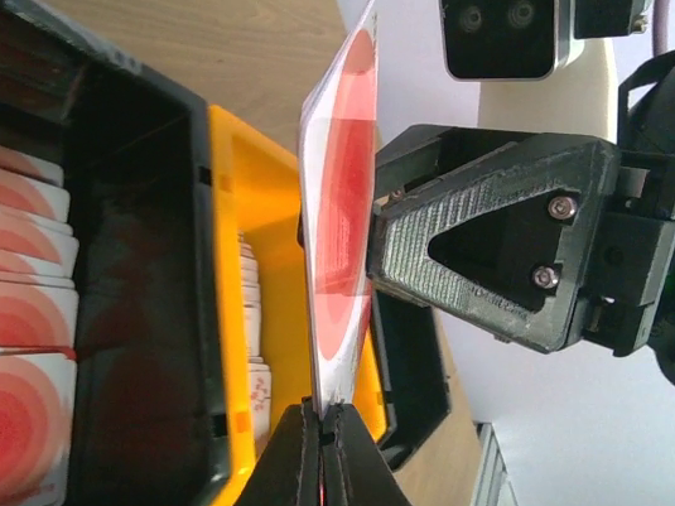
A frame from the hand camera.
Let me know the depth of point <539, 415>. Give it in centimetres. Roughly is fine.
70 centimetres.
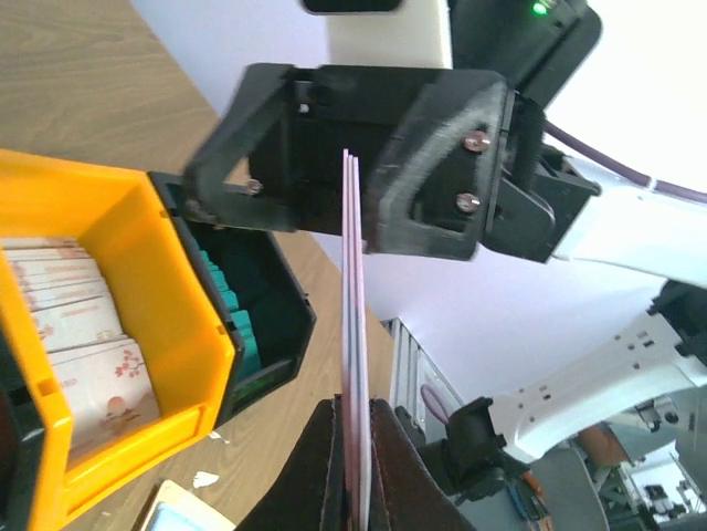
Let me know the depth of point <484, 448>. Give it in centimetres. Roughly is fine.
45 centimetres.
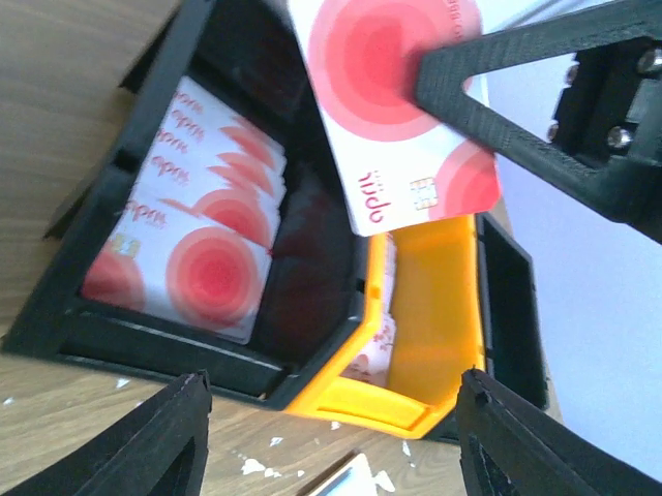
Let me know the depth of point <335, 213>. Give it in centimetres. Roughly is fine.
22 centimetres.
